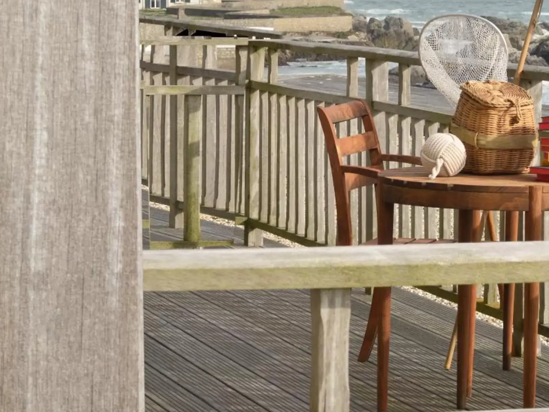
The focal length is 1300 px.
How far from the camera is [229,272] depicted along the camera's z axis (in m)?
1.81

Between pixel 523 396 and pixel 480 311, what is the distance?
1.20 m

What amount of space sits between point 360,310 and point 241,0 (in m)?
75.3

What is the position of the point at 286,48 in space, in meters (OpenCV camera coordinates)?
(0.06, -0.82, 6.82)

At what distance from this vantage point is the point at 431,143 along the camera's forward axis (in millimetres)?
4207

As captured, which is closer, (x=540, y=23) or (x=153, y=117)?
(x=153, y=117)

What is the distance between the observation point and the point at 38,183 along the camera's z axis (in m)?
1.68

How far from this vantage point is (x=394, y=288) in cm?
626

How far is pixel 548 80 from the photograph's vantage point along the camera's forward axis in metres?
4.73

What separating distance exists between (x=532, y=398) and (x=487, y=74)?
125cm

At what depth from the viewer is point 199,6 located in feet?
224

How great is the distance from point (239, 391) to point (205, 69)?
3.24 meters

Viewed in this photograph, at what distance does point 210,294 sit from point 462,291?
201 centimetres

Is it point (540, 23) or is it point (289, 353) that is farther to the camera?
point (540, 23)

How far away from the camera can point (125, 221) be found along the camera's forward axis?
67.5 inches

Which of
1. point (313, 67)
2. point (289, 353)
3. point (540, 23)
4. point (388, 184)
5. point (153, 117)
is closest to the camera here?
point (388, 184)

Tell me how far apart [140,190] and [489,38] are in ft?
10.4

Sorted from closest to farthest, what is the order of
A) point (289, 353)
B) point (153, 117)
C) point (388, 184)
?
point (388, 184) < point (289, 353) < point (153, 117)

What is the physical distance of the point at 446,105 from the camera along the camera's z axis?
28286mm

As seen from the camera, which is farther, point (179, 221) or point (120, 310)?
point (179, 221)

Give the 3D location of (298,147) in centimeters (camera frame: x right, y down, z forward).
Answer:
(12, -30, 658)

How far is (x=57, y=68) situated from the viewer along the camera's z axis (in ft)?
5.49

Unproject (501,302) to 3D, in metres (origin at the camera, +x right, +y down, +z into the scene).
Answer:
(0.90, 0.38, 5.10)
